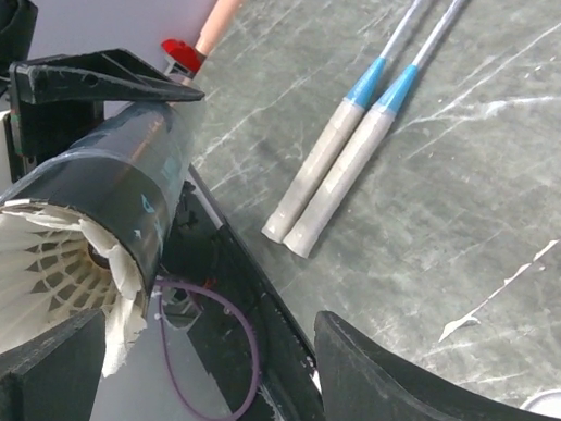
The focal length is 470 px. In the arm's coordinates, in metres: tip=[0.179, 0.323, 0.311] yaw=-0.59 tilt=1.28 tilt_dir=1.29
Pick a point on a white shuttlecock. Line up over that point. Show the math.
White shuttlecock: at (23, 277)
Spot straight below the gripper: (504, 360)
Error right in the image ~ -0.057 m
Error up in the image ~ 0.016 m
Image right, in the arm's axes = (cos(yaw), sin(yaw)) = (cos(-0.59), sin(-0.59)) = (0.831, -0.556)
Image up, in the arm's axes = (-sin(yaw), cos(yaw)) = (0.556, 0.831)
Move = error right * image right + error up * image up = -0.057 * (0.831, -0.556) + 0.016 * (0.556, 0.831) = (-0.038, 0.045) m
New position = tip + move = (0.179, 0.323) + (-0.038, 0.045) = (0.141, 0.368) m
Distance to move = sqrt((-0.038)**2 + 0.045**2) = 0.059 m
Lined up before the move (within 0.02 m)? 0.059 >= 0.02, so no
